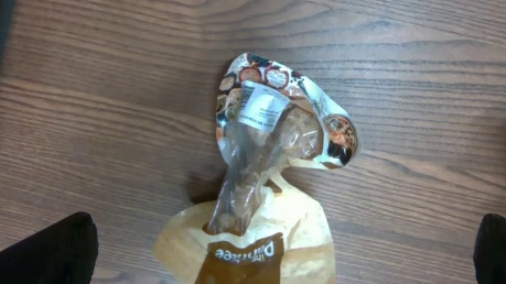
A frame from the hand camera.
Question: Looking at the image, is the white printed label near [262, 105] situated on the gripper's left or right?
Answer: left

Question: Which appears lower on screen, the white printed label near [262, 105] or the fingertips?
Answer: the fingertips

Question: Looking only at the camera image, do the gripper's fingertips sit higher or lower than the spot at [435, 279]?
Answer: higher

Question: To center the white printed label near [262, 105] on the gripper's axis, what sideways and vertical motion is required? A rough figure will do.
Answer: 1 cm to the left and 5 cm down

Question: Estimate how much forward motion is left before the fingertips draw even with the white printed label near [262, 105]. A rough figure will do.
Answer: 19 cm

